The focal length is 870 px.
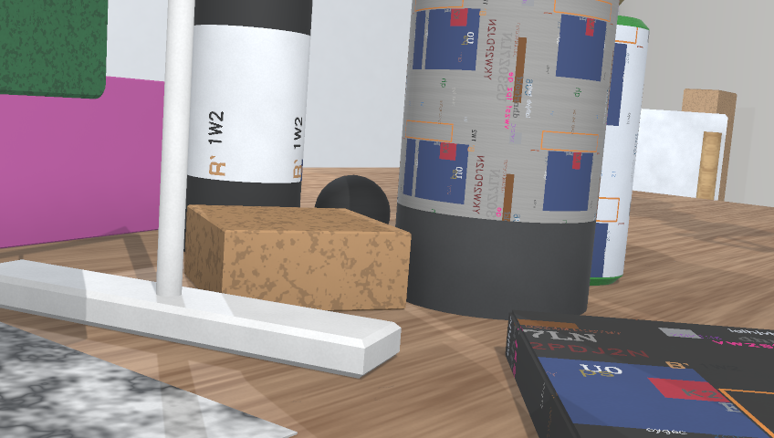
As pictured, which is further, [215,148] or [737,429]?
[215,148]

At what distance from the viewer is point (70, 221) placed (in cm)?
45.4

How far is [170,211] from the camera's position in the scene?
0.289 metres

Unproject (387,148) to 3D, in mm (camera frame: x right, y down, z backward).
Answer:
(2, -301, -3688)

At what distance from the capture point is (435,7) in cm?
34.9

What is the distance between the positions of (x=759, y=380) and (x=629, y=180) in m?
0.217

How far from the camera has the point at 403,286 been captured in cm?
35.0

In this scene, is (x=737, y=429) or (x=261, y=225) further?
(x=261, y=225)

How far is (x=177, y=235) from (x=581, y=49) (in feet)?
0.562

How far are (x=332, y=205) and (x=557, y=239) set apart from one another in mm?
156

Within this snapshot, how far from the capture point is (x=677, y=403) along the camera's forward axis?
0.205 meters

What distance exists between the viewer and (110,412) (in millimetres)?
214

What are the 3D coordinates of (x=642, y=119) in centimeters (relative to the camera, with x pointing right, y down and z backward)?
(42.3, -16.6, -143.6)

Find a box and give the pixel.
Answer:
(298,256)

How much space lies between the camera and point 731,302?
1.378 feet

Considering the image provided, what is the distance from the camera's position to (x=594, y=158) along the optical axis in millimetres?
357

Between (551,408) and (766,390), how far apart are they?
60mm

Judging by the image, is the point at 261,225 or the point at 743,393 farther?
the point at 261,225
